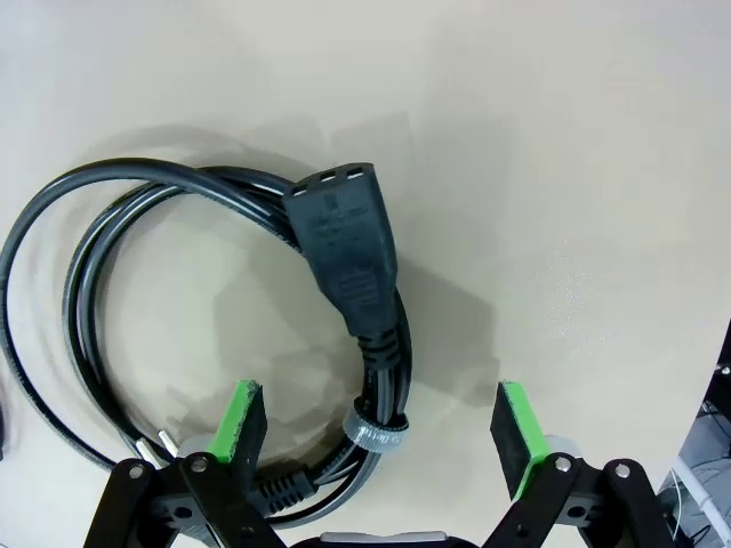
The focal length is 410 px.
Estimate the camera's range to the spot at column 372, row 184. 95 millimeters.
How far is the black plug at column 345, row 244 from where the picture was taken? 100 millimeters.
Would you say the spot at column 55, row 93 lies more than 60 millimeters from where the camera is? Yes.
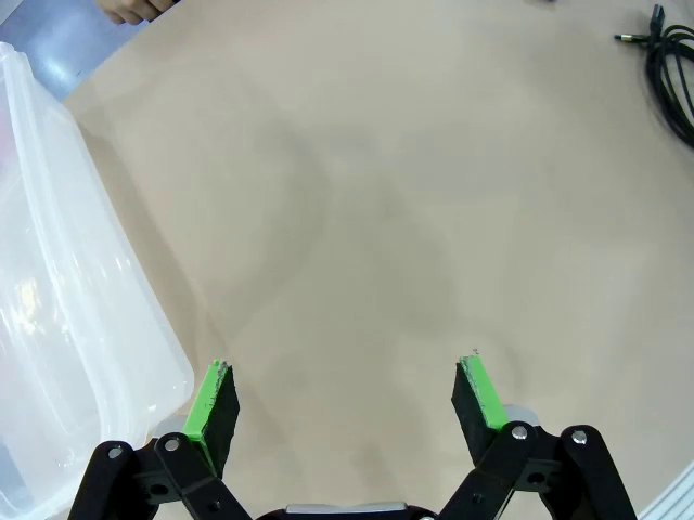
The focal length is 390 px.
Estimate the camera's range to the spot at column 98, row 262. 190 millimeters.
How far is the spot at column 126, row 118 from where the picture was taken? 281 millimeters.
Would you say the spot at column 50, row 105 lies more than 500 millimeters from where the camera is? No.
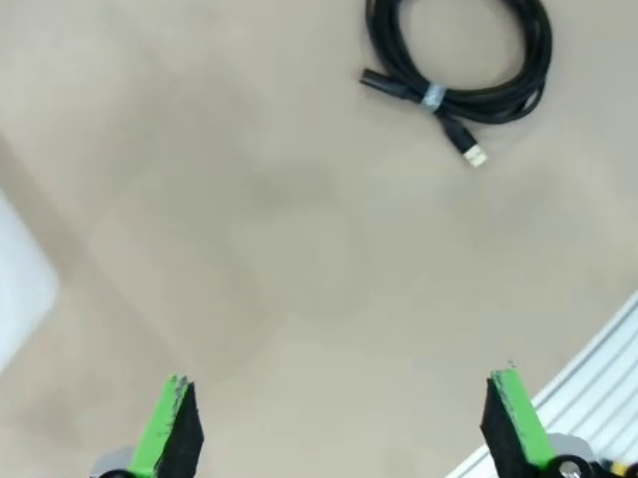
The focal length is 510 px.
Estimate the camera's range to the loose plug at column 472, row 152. 336 millimeters.
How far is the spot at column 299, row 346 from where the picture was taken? 335 millimeters.
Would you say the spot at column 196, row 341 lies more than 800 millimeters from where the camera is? No.
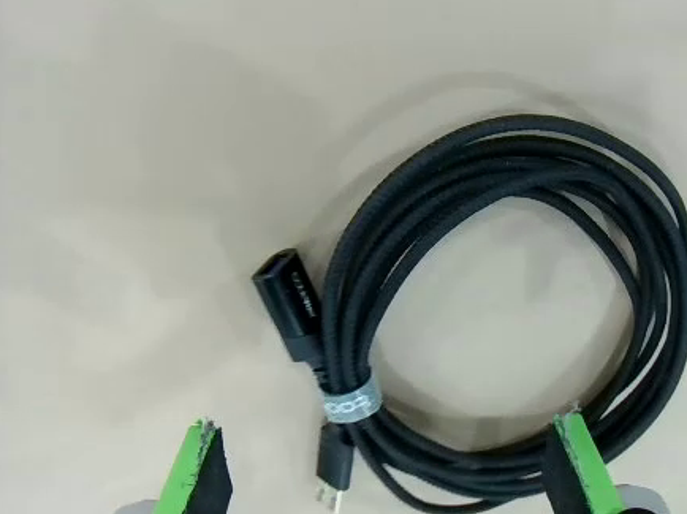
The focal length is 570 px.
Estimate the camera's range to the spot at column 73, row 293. 169 millimeters.
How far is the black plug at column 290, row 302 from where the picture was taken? 161 millimeters.
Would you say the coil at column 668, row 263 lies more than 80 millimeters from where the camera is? Yes.
